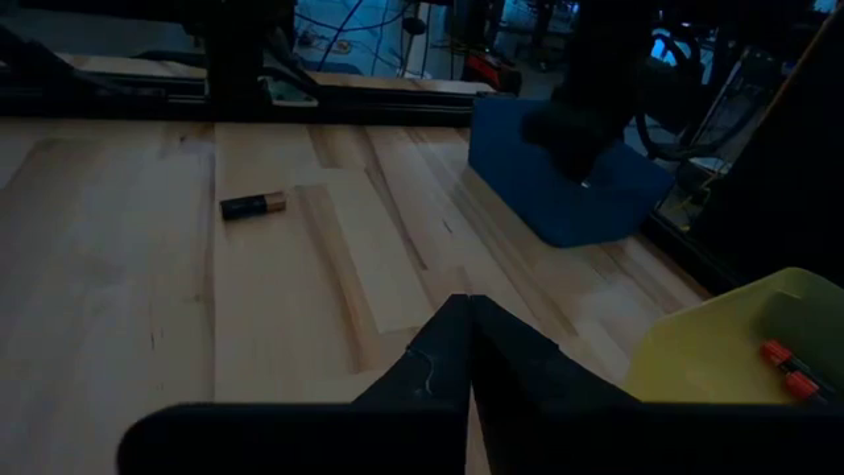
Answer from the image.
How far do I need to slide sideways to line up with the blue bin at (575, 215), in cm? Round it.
12 right
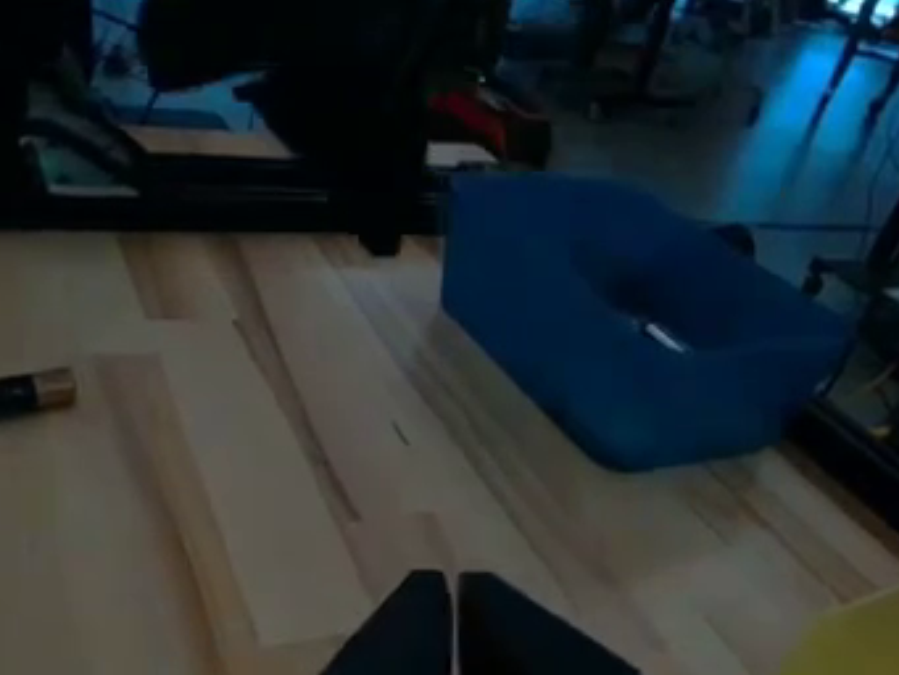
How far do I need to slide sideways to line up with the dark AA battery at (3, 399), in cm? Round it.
15 left
